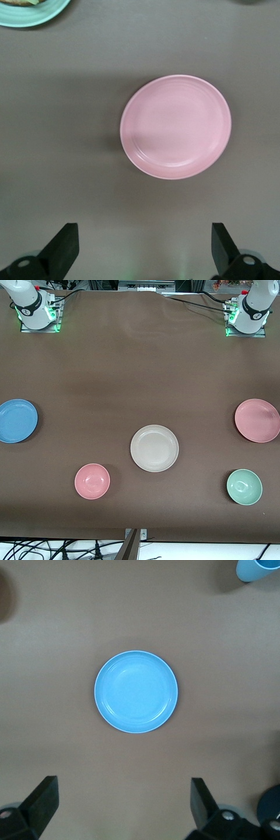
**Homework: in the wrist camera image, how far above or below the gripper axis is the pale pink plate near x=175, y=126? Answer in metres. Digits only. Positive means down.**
-0.070

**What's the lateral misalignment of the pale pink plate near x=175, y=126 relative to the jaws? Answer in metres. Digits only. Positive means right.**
0.039

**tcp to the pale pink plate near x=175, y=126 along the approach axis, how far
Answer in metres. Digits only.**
0.263

